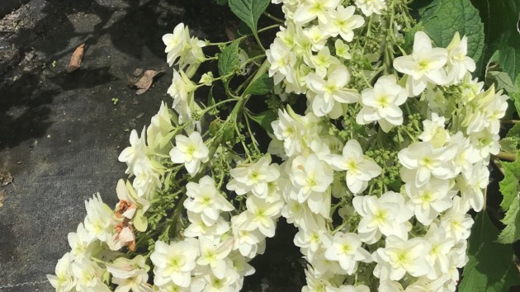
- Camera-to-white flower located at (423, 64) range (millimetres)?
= 758
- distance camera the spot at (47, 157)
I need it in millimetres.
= 1040
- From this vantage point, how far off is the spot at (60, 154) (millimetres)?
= 1042
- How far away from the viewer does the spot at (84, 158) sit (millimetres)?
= 1038
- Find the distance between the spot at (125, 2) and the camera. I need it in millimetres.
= 1185
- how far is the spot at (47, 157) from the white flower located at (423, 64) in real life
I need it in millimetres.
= 435
